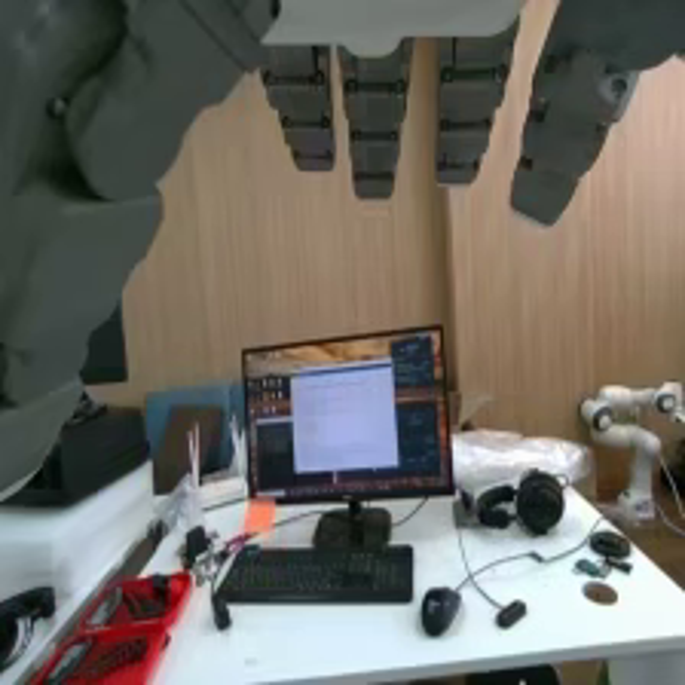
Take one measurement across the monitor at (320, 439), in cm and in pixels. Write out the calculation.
Actual size ≈ 51.7 cm
Endpoints: (249, 445), (447, 430)
Size in pixels = √((447 − 249)² + (445 − 430)²) = 199 px
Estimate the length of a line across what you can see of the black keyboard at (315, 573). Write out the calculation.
Actual size ≈ 41.9 cm
Endpoints: (230, 573), (411, 573)
Size in pixels = 411 − 230 = 181 px
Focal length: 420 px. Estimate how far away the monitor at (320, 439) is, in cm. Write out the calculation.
Distance = focal length × actual size ÷ size in pixels = 420 × 51.7 ÷ 199 = 109.1 cm
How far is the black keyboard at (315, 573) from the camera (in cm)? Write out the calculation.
Distance = focal length × actual size ÷ size in pixels = 420 × 41.9 ÷ 181 = 97.2 cm
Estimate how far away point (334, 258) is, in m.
2.702
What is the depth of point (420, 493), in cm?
104.1
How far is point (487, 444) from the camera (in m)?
1.150
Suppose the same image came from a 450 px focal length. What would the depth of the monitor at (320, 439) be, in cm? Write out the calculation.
Distance = focal length × actual size ÷ size in pixels = 450 × 51.7 ÷ 199 = 116.9 cm
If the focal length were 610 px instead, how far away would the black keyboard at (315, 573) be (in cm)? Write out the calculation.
Distance = focal length × actual size ÷ size in pixels = 610 × 41.9 ÷ 181 = 141.2 cm
